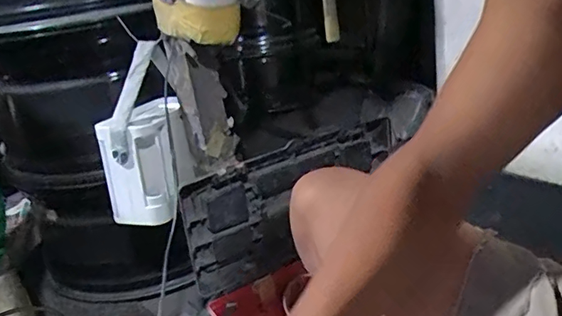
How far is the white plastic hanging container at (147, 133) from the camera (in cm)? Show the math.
Edges: (136, 47), (171, 218)
Real size ≈ 27.2 cm
Apparent size = √((171 − 136)² + (218 − 47)²) = 175 px
Focal length ≈ 490 px
Distance = focal length × real size / apparent size = 490 × 27.2 / 175 = 76.2 cm
